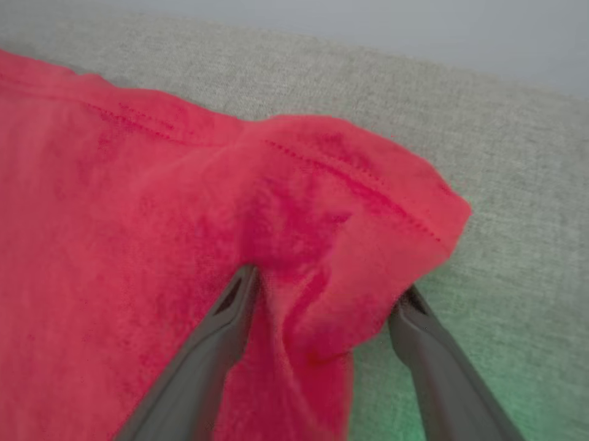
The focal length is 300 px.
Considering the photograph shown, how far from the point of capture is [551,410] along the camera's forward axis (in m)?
0.10

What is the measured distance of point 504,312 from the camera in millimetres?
109

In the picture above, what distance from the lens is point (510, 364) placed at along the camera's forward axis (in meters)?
0.10

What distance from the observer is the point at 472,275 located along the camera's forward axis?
0.382 ft

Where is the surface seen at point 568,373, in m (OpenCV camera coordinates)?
(0.092, 0.052, 0.096)

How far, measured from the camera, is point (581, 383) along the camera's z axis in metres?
0.10

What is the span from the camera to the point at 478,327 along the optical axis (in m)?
0.11

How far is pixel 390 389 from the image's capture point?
0.353 ft

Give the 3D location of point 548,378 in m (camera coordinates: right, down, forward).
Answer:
(0.086, 0.054, 0.097)

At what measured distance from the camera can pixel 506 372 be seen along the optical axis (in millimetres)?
101
